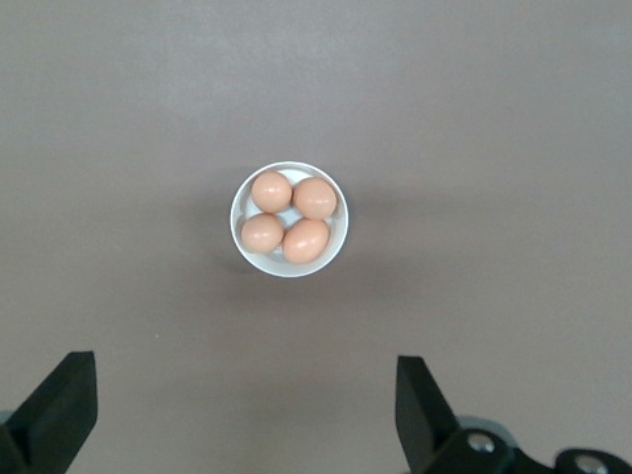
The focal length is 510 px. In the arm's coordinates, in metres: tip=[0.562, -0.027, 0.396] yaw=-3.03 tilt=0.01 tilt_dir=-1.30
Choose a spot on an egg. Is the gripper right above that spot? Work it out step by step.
Egg: pixel (305, 240)
Spot straight below the gripper: (271, 204)
Offset right in the image ≈ 0.034 m
Offset up in the image ≈ -0.038 m
Image right, in the arm's axes = (cos(yaw), sin(yaw)) = (cos(-3.03), sin(-3.03)) = (-0.994, -0.111)
Image up, in the arm's axes = (-sin(yaw), cos(yaw)) = (0.111, -0.994)
Move = offset right × image right + offset up × image up = 0.034 × (-0.994, -0.111) + (-0.038) × (0.111, -0.994) = (-0.038, 0.034) m
Target = tip + move = (0.562, -0.027) + (-0.038, 0.034) = (0.524, 0.007) m
Length of the move = √((-0.038)² + 0.034²) = 0.051 m
Lined up (within 0.02 m)? 0.051 ≥ 0.02, so no
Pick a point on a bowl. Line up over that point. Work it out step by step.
Bowl: pixel (271, 263)
Spot straight below the gripper: (271, 204)
Offset right in the image ≈ -0.001 m
Offset up in the image ≈ -0.064 m
Image right, in the arm's axes = (cos(yaw), sin(yaw)) = (cos(-3.03), sin(-3.03)) = (-0.994, -0.111)
Image up, in the arm's axes = (-sin(yaw), cos(yaw)) = (0.111, -0.994)
Move = offset right × image right + offset up × image up = -0.001 × (-0.994, -0.111) + (-0.064) × (0.111, -0.994) = (-0.006, 0.064) m
Target = tip + move = (0.562, -0.027) + (-0.006, 0.064) = (0.556, 0.037) m
Length of the move = √((-0.006)² + 0.064²) = 0.064 m
Lined up already (within 0.02 m)? 0.064 ≥ 0.02, so no
